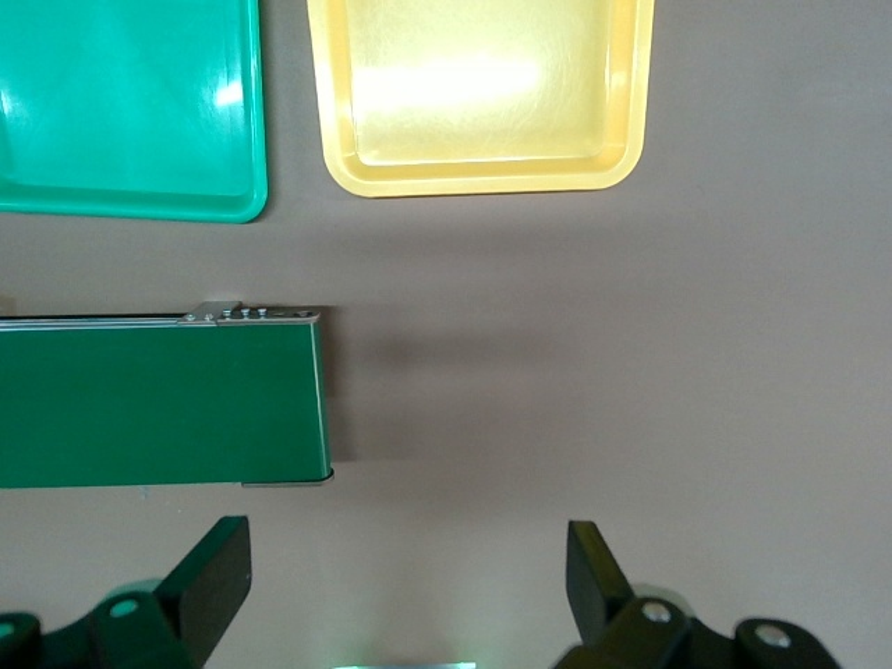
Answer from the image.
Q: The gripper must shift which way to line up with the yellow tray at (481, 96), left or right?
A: right
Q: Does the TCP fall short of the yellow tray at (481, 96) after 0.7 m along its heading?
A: no
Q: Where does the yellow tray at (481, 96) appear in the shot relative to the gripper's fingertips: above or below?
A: above
